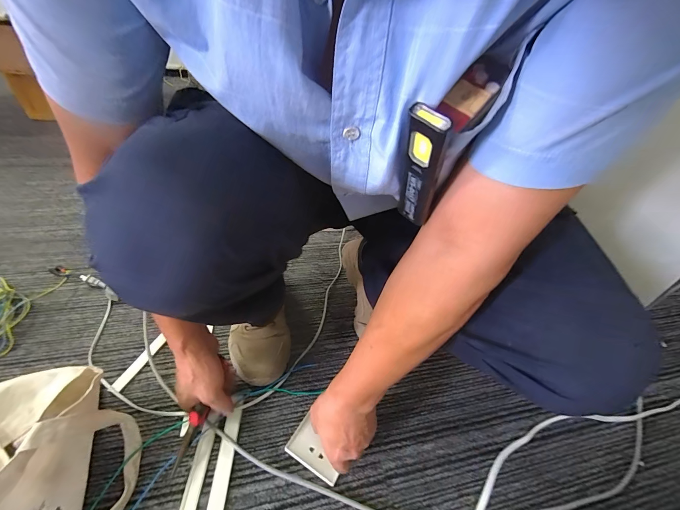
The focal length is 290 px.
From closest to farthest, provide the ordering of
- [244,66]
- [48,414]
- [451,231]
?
[244,66] → [451,231] → [48,414]

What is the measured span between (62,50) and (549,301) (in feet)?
1.33

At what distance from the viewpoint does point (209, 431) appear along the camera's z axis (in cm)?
45.5

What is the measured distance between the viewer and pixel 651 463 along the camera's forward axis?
1.572ft

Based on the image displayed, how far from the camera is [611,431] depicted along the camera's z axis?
51.5cm

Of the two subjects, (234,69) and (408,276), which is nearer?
(234,69)

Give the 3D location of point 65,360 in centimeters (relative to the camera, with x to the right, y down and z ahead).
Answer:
(-50.3, 19.4, 53.5)

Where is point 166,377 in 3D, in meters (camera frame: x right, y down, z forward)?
(-0.308, 0.218, 0.519)

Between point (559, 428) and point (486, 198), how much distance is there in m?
0.54

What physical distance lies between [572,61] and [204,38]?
213 mm

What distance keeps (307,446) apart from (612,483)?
1.557ft

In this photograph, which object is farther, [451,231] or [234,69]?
[451,231]

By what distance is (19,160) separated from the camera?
1.16m

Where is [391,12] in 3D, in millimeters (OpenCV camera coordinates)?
(28, -131, 159)

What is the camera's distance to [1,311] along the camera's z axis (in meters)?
0.56

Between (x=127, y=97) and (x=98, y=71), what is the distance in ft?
0.07

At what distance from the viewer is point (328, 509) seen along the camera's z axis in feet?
1.31

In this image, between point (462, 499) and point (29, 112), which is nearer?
point (462, 499)

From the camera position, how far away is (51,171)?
1.18m

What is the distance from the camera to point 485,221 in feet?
0.66

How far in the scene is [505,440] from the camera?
48.4 cm

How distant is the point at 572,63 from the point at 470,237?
10.7 cm

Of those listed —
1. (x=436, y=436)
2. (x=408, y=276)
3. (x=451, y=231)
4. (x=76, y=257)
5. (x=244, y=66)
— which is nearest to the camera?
(x=244, y=66)
